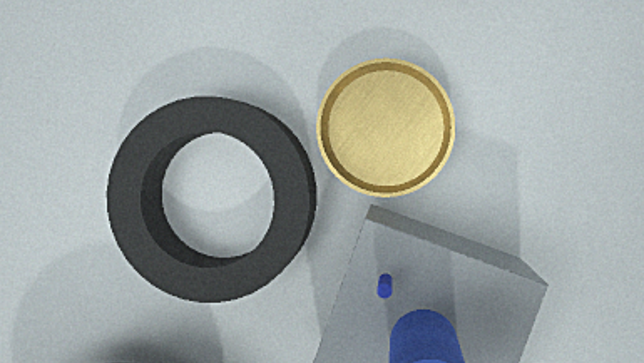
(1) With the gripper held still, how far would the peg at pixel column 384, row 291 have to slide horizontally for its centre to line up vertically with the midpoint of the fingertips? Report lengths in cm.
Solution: Approximately 1.3 cm.
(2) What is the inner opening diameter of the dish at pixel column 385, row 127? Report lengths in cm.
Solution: Approximately 7.3 cm.
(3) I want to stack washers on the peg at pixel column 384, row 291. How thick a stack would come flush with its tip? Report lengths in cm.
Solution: Approximately 1.6 cm.
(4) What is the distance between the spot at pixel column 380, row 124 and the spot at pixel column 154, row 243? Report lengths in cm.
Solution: Approximately 14.4 cm.
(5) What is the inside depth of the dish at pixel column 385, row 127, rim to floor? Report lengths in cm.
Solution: Approximately 1.2 cm.
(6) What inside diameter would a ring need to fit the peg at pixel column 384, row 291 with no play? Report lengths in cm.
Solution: Approximately 0.7 cm.
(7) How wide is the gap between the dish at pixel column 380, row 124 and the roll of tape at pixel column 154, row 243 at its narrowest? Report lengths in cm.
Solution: Approximately 1.0 cm.
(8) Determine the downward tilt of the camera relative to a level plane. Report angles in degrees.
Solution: Approximately 79 deg.
